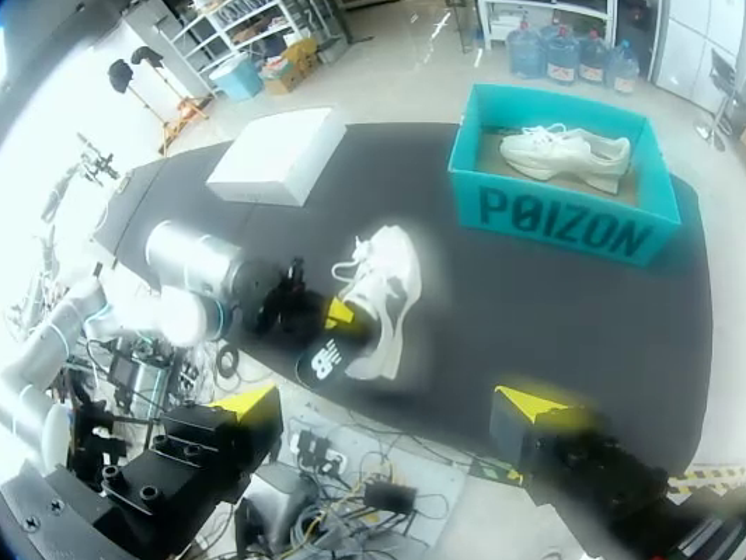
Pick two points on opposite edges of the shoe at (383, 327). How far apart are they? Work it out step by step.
Physical size ≈ 25.4 cm
Edges: (371, 237), (391, 377)
Size in pixels = √((391 - 371)² + (377 - 237)²) = 141 px
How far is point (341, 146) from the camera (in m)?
0.77
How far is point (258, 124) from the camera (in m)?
0.81
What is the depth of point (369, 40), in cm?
270.2
